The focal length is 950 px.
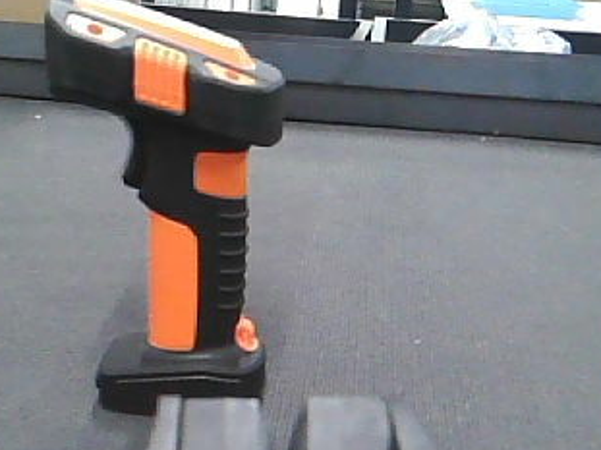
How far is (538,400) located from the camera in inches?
18.28

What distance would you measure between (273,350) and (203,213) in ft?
0.379

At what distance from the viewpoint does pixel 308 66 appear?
0.937 meters

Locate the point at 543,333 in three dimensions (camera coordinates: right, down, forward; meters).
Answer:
(0.134, 0.060, 0.534)

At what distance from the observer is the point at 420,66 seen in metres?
0.924

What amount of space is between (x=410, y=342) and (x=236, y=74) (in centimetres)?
19.7

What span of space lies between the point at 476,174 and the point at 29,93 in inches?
18.35

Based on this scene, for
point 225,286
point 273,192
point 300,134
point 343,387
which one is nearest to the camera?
point 225,286

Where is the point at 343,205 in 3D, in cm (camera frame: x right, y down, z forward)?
(3.2, -1.4, 71.9)

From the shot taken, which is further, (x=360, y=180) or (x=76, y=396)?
(x=360, y=180)

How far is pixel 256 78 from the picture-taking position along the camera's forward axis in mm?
388

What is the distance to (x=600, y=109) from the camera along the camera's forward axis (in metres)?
0.917

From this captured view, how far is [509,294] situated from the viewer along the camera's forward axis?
0.579 m

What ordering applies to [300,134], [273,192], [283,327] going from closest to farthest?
[283,327] → [273,192] → [300,134]

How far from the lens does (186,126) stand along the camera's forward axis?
1.267 ft

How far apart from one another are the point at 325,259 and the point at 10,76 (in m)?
0.505

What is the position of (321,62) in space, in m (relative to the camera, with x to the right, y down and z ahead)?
(0.021, -0.158, 0.934)

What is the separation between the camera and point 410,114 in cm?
94.0

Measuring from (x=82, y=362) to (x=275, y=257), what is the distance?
173 mm

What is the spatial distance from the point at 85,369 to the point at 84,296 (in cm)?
8.5

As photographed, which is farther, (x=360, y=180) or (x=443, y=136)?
(x=443, y=136)

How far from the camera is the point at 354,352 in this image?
50.1 cm

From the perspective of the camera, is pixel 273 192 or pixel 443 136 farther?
pixel 443 136
